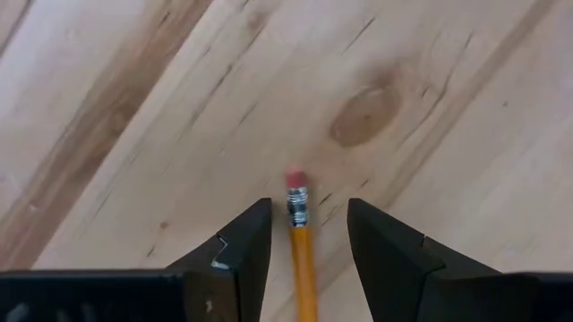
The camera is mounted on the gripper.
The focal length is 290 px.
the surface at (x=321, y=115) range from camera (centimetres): 10.6
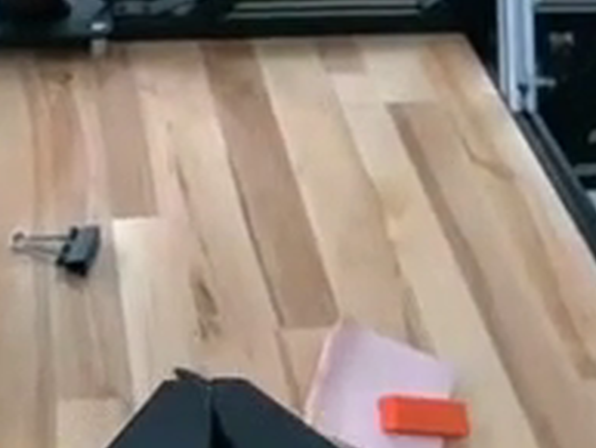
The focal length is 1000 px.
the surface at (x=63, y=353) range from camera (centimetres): 56.6
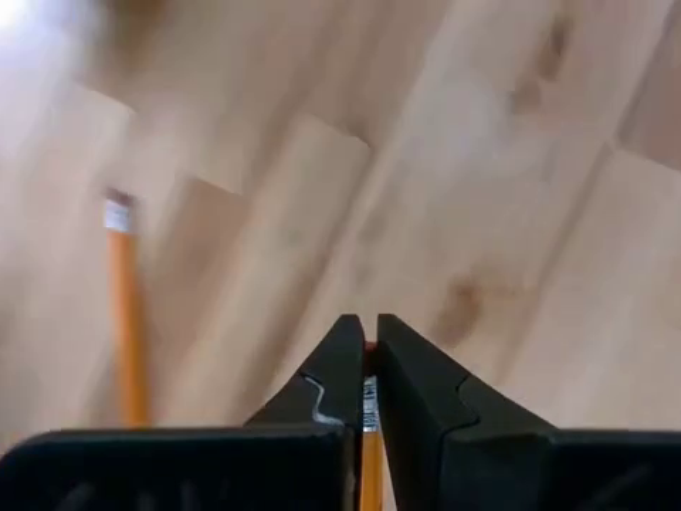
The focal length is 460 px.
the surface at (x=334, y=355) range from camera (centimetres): 8.1
